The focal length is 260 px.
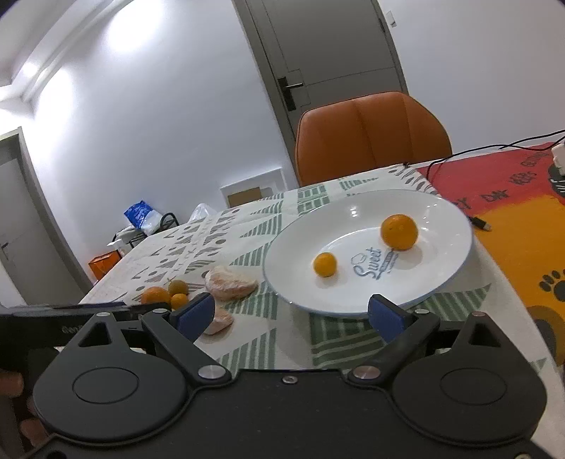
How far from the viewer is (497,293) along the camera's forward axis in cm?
15.7

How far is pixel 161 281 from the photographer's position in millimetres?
365

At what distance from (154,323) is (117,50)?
2.324m

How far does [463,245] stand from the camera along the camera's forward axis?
0.188 meters

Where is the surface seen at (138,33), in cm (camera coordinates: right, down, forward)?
(-113.1, -149.0, 128.8)

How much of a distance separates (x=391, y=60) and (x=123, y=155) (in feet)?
6.835

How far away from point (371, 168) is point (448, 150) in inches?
9.84

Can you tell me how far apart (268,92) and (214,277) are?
60.32 inches

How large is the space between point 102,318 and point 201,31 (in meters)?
1.932

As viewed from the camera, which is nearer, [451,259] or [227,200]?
[451,259]

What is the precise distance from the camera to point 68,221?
203.5 centimetres

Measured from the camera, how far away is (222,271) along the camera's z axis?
1.073ft

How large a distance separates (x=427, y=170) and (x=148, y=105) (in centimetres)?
190.3

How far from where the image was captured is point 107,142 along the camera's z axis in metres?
1.691

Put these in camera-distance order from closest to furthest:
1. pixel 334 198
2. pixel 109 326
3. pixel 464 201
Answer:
pixel 109 326 → pixel 464 201 → pixel 334 198

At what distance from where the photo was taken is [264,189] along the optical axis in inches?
70.20

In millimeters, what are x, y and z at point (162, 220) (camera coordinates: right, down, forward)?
(-964, -101, 1838)

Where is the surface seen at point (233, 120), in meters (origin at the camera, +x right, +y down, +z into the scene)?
(-0.376, -0.745, 1.605)

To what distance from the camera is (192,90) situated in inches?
59.72

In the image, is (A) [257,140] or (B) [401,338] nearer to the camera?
(B) [401,338]

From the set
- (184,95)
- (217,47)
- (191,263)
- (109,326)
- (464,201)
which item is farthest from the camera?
(184,95)

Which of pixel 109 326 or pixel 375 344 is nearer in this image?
pixel 109 326

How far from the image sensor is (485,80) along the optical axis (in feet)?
2.098
